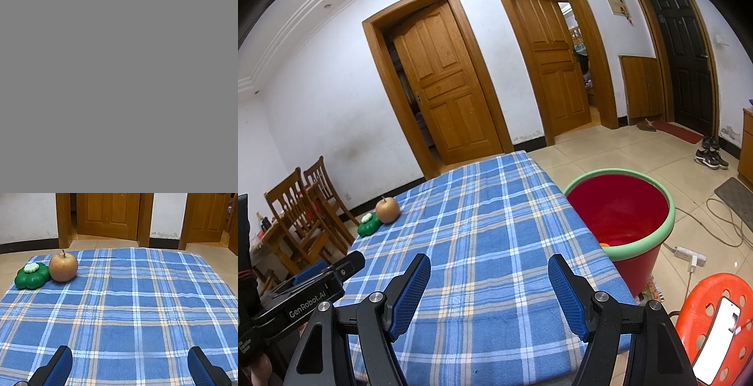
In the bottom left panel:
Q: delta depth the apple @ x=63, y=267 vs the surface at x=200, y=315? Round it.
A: Approx. 5 centimeters.
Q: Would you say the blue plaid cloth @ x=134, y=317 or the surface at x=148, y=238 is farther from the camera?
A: The surface at x=148, y=238.
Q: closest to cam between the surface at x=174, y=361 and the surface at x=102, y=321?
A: The surface at x=174, y=361.
